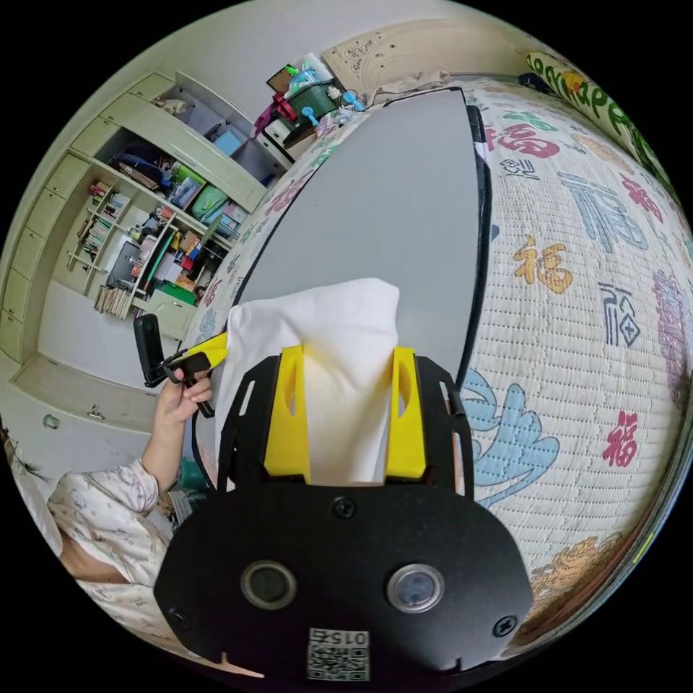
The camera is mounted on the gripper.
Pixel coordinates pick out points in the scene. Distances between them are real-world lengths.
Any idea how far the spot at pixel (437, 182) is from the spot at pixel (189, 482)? I'd say 100.2 in.
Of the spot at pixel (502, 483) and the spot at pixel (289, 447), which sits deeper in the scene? My answer is the spot at pixel (502, 483).
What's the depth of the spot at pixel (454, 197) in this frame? Maybe 11.0 in.
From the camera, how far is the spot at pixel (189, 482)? 54.1 in from the camera.
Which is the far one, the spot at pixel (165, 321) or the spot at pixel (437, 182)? My answer is the spot at pixel (165, 321).
